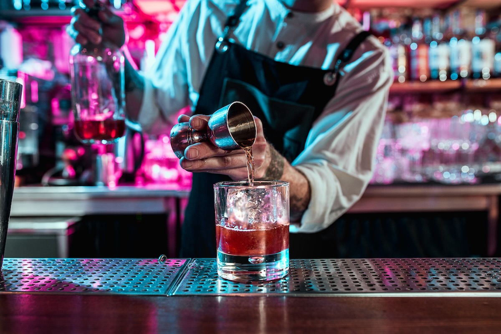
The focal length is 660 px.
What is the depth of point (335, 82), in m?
1.38
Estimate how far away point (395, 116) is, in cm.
256.1
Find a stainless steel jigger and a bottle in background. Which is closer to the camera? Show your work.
Stainless steel jigger: at (218, 130), depth: about 89.8 cm
Bottle in background: at (482, 49), depth: about 233.8 cm
Compare the depths: 89.8 < 233.8
Closer to the camera: stainless steel jigger
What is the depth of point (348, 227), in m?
1.97
